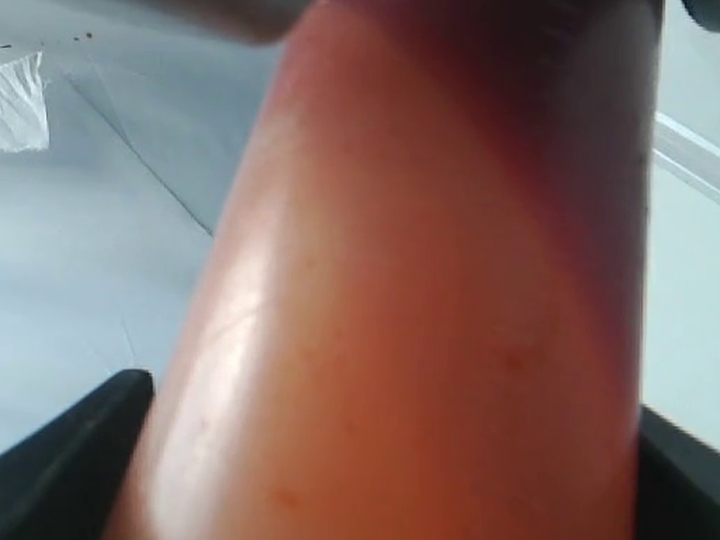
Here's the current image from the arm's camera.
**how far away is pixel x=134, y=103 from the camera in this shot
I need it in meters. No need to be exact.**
1.06 meters

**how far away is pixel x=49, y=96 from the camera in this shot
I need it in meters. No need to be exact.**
1.00 meters

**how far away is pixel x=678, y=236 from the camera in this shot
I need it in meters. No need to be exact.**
0.35 meters

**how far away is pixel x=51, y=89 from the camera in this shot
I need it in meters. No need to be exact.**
1.01 meters

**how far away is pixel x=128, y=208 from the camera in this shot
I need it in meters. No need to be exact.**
1.01 meters

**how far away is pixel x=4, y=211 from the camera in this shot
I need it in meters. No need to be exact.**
0.93 meters

